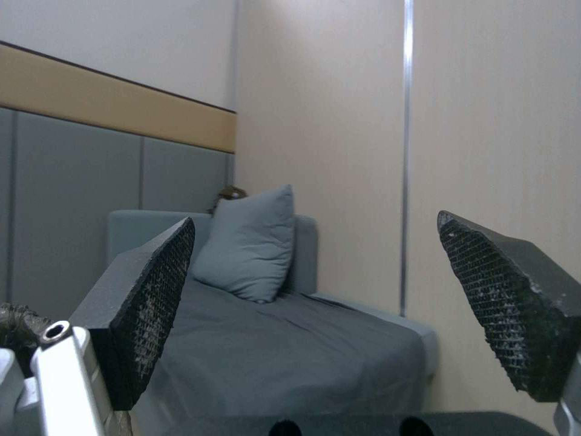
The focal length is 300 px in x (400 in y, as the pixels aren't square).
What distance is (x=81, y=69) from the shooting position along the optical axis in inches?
57.06

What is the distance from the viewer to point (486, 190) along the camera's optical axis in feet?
2.79

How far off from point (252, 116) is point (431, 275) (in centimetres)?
120.0

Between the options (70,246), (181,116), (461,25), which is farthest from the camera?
(181,116)

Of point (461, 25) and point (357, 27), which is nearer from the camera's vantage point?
point (461, 25)

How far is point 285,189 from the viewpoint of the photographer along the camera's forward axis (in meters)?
1.36

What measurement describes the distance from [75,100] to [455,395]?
1873 mm

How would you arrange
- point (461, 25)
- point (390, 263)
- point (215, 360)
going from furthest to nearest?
point (390, 263) > point (461, 25) > point (215, 360)

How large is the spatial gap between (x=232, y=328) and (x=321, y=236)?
0.62m

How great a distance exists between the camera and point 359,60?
1156 millimetres

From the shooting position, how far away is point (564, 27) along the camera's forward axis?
2.280ft

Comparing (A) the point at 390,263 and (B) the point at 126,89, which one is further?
(B) the point at 126,89

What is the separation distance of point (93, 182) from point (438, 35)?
1.58 m

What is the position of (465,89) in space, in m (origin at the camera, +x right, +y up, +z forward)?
(0.516, 0.292, 0.873)

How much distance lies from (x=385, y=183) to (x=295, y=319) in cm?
50.1

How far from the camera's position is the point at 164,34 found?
67.51 inches

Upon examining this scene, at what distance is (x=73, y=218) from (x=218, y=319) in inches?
39.18

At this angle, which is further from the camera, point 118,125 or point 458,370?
point 118,125

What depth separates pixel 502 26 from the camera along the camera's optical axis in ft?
2.56

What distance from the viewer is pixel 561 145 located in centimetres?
72.4

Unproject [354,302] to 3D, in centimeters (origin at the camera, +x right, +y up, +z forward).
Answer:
(26.1, -25.5, 122.0)

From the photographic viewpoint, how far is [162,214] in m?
1.65

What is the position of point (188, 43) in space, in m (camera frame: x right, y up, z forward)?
(-0.634, 0.815, 1.807)
